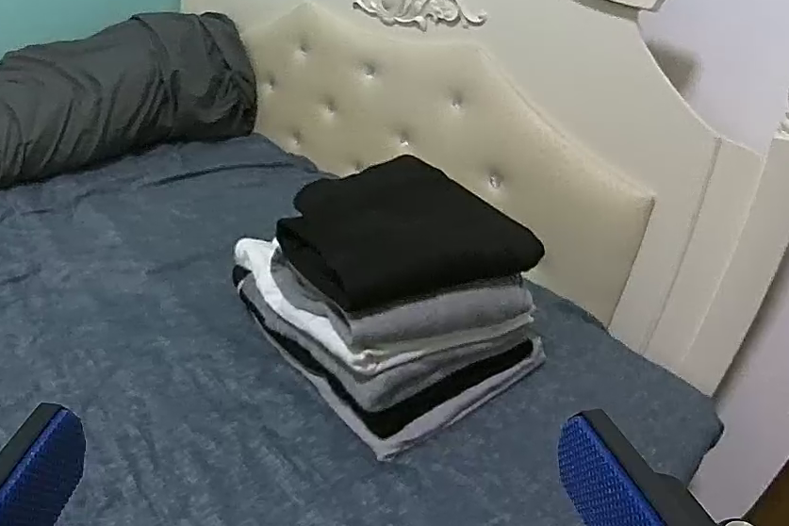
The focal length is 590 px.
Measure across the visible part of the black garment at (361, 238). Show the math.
True size ≈ 23.9 cm
Edges: (286, 257), (493, 206)
Apparent size = √((493 - 286)² + (257 - 206)²) = 213 px
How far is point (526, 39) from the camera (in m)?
0.782
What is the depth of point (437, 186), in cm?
67.7
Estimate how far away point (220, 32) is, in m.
1.240
